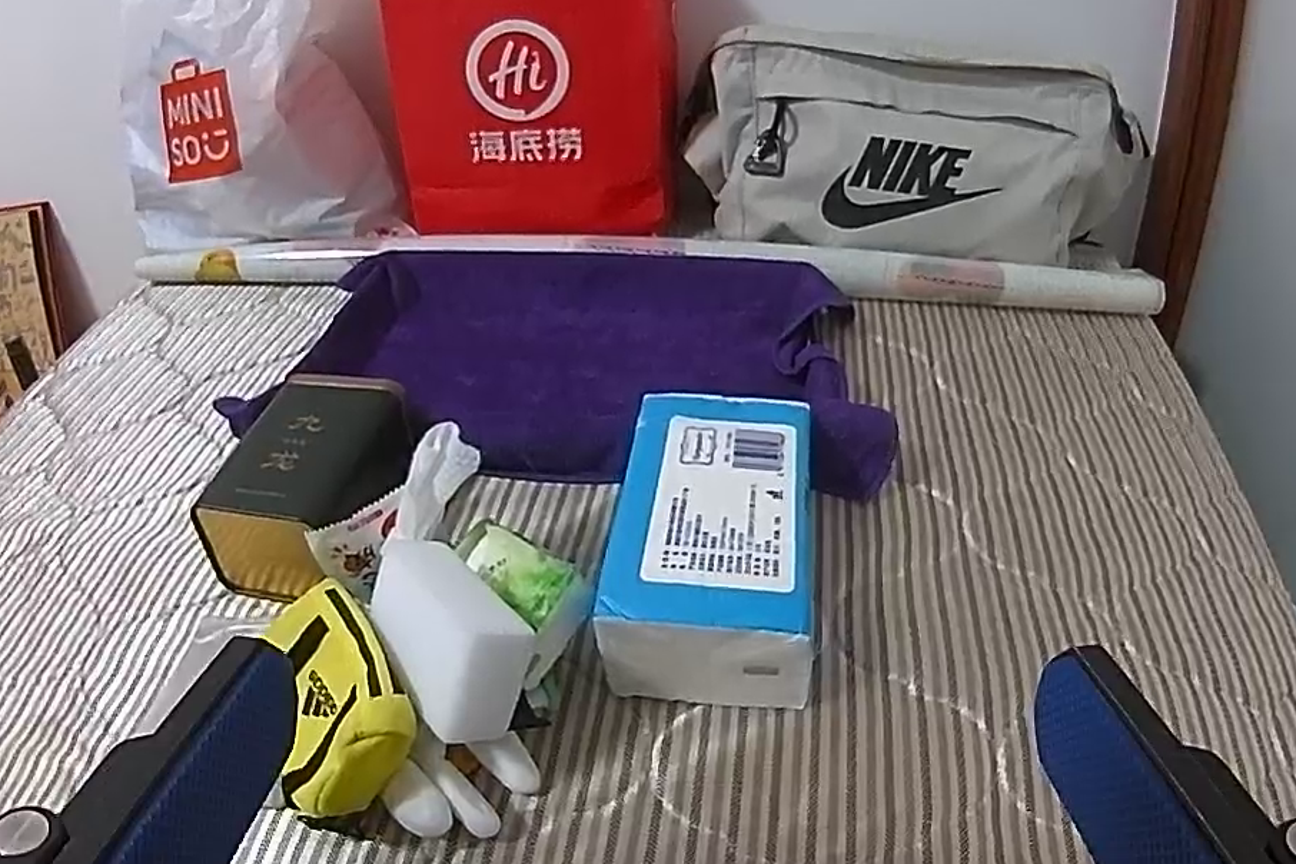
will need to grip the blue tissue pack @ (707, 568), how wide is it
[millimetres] Something like 89 mm.
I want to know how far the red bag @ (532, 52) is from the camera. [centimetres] It's about 65.9 cm away.
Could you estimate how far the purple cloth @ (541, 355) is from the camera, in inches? 23.9 in or so.
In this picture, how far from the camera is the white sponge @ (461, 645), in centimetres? 30.9 cm from the camera.
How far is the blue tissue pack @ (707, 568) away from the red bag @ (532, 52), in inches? roughly 18.5 in
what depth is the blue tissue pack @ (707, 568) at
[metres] The depth is 0.367 m.
